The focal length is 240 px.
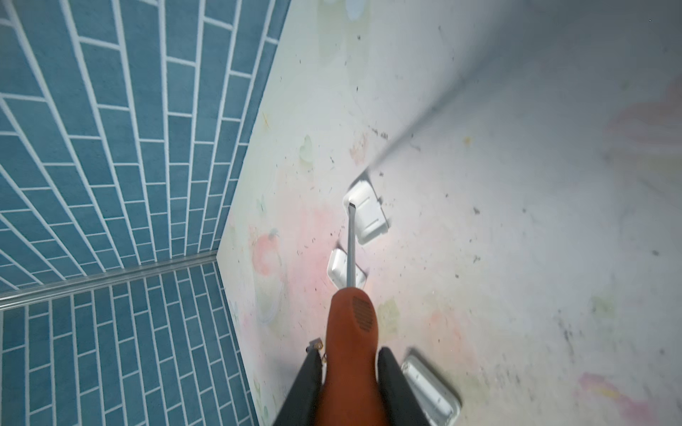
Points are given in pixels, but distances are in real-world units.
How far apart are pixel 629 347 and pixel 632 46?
135 mm

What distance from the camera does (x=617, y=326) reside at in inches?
4.85

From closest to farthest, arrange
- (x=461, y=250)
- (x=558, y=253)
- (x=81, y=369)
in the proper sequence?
(x=558, y=253), (x=461, y=250), (x=81, y=369)

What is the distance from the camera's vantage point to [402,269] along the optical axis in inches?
8.86

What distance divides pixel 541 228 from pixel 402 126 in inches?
4.80

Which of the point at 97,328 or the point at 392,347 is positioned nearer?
the point at 392,347

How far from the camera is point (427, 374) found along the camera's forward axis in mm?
211

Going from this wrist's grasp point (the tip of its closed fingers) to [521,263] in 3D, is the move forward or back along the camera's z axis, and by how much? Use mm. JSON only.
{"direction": "forward", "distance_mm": 58}

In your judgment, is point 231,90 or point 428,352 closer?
point 428,352

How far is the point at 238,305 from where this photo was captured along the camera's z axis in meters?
0.731

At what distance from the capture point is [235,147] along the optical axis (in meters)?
0.526

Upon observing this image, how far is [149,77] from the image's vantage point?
1.124 ft

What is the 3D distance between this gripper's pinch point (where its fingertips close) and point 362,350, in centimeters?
1.5

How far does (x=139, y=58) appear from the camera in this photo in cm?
31.9

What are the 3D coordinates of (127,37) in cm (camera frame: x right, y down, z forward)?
(-27.0, -21.4, 29.6)

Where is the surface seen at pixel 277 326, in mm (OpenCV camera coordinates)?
(-145, 201, 499)

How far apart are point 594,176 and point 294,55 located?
1.086ft

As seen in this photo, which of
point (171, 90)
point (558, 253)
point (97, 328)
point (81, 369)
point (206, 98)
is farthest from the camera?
point (97, 328)

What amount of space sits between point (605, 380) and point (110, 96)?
0.578 m

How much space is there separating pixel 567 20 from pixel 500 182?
8.1 cm

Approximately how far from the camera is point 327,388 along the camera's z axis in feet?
0.245

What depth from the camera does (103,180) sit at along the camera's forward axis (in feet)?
1.501

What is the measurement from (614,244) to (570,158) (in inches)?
1.78

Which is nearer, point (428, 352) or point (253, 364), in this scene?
point (428, 352)

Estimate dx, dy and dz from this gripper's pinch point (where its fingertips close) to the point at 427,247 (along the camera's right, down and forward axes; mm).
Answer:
(69, -31, 108)

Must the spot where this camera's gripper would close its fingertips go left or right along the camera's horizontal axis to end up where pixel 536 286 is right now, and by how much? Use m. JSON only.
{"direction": "right", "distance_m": 0.117}

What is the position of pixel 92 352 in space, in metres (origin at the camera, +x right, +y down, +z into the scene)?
(-0.709, 0.336, 0.667)
